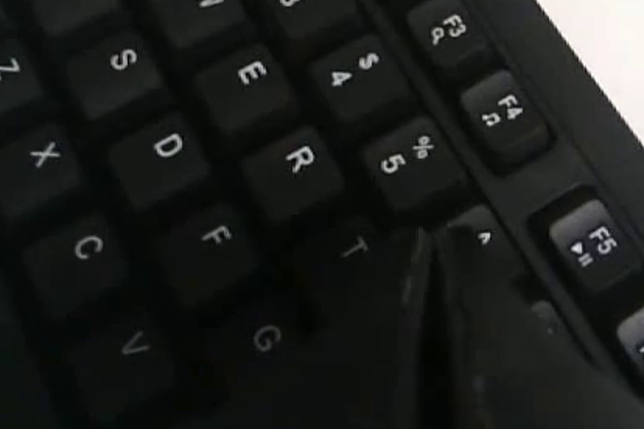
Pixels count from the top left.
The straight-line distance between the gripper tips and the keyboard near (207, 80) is 6.0 centimeters.
